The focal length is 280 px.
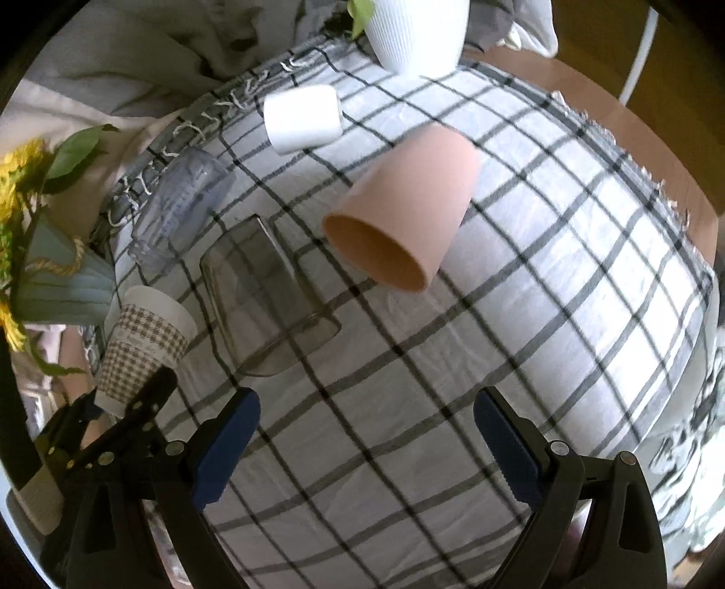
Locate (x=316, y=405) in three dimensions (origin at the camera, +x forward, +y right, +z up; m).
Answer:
(0.185, -0.035, -0.066)

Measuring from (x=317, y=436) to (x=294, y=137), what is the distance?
25.2cm

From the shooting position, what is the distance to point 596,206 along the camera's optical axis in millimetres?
177

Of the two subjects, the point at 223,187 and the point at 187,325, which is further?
the point at 223,187

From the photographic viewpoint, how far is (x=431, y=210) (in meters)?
0.139

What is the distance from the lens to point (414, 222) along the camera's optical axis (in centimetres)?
13.3

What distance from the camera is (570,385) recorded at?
154mm

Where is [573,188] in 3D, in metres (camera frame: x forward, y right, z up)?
(0.185, 0.188, 0.112)

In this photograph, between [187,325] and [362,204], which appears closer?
[362,204]

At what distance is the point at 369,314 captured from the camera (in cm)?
19.3

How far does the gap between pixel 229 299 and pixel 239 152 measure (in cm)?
22.4

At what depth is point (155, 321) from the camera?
0.492 ft

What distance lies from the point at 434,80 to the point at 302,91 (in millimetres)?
171

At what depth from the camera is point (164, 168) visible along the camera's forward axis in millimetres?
289

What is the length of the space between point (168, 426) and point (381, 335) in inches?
8.82

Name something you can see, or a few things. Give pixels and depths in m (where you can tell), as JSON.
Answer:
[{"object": "pink cup", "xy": [408, 204], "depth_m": 0.134}, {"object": "smoky glass tumbler", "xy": [263, 295]}]

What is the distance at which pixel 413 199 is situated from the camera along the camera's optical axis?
5.34 inches

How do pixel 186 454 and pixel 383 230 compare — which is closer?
pixel 186 454
